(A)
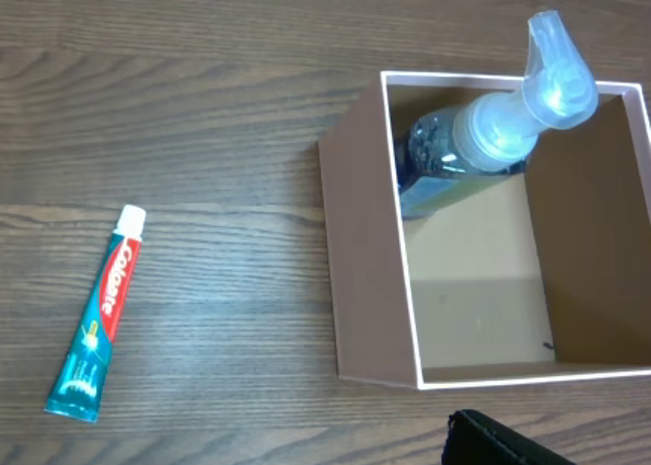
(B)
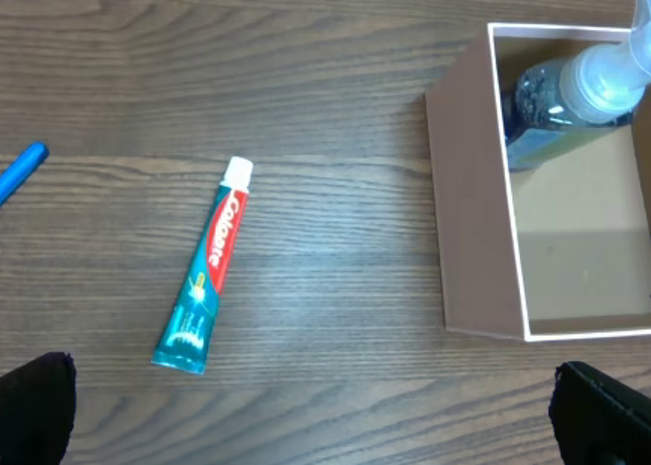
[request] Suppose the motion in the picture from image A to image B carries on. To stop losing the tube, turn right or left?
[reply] Right.
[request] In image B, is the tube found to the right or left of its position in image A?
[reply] Right.
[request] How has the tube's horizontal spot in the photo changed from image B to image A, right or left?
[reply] Left.
